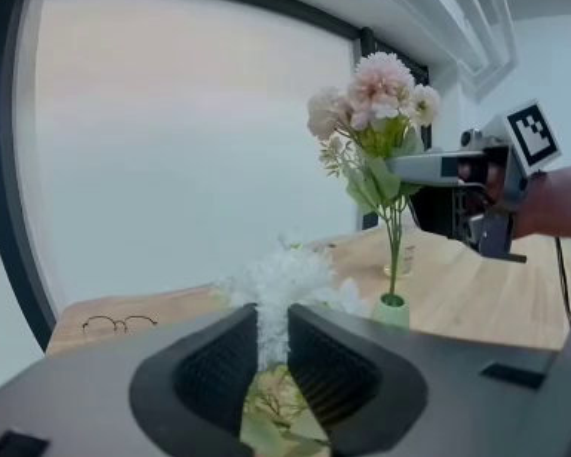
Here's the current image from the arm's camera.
point (88, 215)-the vase at (390, 313) closer to camera - The vase at (390, 313)
deeper object, point (261, 247) vs point (417, 270) - Point (261, 247)
camera-to-point (224, 195) distance - 87.4 centimeters
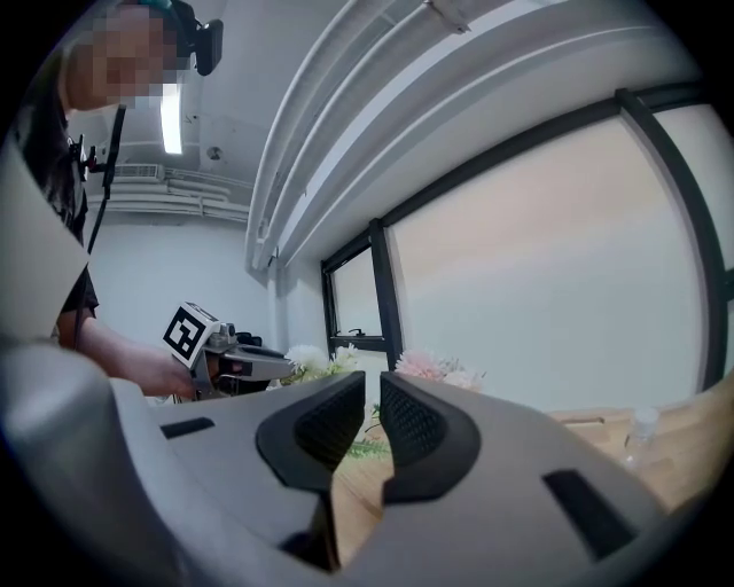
point (268, 187)-point (474, 188) closer to camera - Point (474, 188)
deeper object, point (311, 218) vs point (377, 227) - Point (311, 218)
camera-to-point (351, 321) distance - 160.5 centimeters
